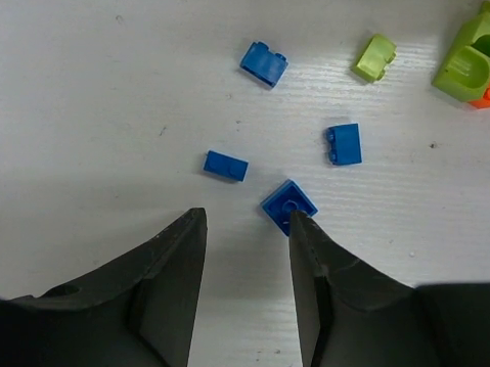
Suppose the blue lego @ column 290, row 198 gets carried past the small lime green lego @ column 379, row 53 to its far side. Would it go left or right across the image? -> Right.
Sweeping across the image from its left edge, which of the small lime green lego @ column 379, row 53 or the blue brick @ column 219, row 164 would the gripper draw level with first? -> The blue brick.
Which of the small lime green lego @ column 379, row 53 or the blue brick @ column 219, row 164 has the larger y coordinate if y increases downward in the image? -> The blue brick.
